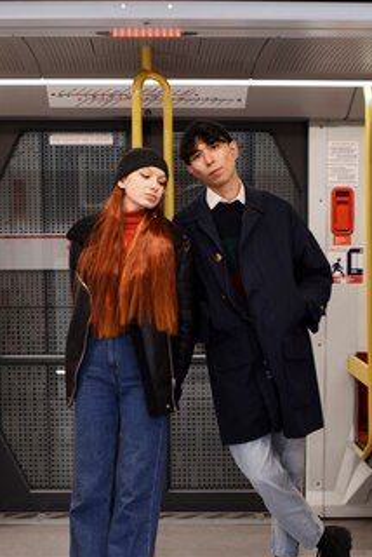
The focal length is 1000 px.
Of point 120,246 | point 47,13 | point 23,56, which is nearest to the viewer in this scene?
point 47,13

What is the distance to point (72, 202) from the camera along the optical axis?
5.16 meters

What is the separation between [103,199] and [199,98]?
2.48 ft

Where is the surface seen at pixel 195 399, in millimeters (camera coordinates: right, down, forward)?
(50, 626, 5163)

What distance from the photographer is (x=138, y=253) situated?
3266 millimetres

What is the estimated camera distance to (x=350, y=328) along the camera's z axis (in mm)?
5155

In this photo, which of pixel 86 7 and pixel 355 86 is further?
pixel 355 86

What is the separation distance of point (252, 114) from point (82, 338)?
2.08 meters

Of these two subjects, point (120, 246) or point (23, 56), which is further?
point (23, 56)

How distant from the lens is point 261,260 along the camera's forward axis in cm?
361

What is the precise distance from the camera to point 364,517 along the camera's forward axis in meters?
5.08

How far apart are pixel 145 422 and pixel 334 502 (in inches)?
82.3

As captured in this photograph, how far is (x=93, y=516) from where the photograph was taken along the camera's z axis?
3.35m

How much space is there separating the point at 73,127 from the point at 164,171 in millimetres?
1901

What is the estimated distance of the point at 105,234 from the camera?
3.32 metres

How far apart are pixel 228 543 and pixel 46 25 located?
251 cm

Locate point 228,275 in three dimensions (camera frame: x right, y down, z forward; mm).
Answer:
(154, -9, 3617)

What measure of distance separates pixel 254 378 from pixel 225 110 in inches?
70.8

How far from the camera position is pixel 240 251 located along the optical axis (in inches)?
142

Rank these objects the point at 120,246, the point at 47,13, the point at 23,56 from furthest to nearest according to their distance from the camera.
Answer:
the point at 23,56 → the point at 120,246 → the point at 47,13

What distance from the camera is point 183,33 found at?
10.4 ft

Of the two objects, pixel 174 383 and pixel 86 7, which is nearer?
pixel 86 7

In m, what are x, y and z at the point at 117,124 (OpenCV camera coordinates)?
(-0.35, -0.77, 5.11)
